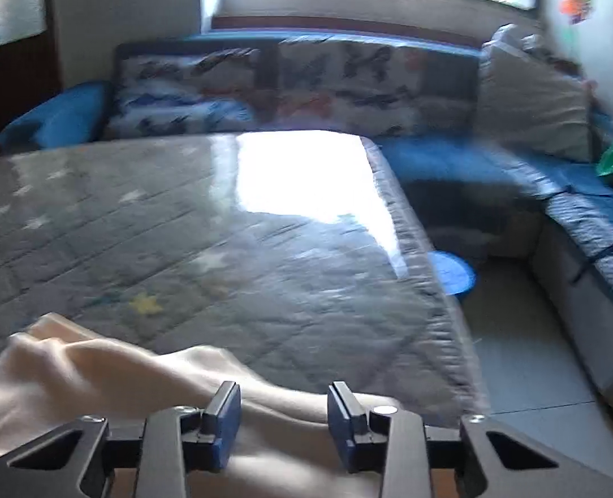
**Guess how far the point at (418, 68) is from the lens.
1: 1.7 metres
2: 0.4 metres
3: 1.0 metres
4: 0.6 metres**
1

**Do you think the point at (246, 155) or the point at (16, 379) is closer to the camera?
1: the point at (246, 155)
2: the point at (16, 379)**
2

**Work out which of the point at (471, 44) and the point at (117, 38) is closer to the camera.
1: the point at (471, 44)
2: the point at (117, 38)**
2

